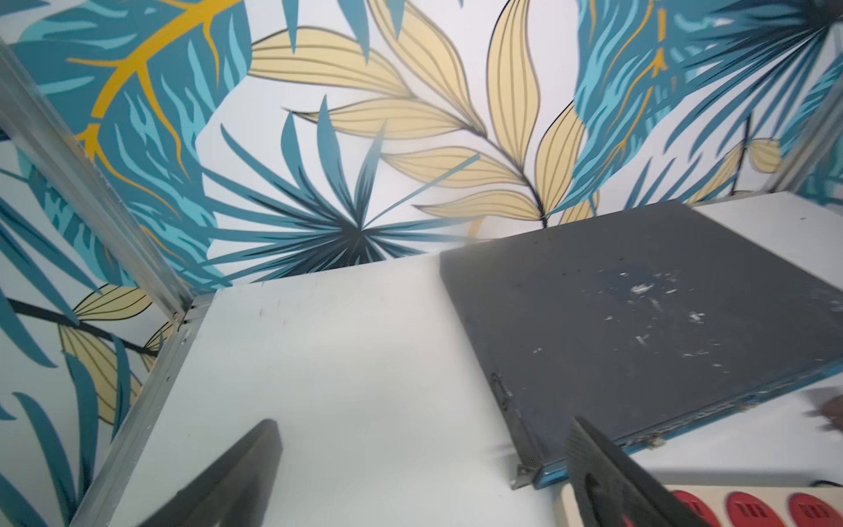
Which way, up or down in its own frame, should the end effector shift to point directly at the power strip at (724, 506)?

down

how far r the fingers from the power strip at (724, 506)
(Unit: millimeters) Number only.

302

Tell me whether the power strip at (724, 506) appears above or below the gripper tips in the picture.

below

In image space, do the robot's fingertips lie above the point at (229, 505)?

yes

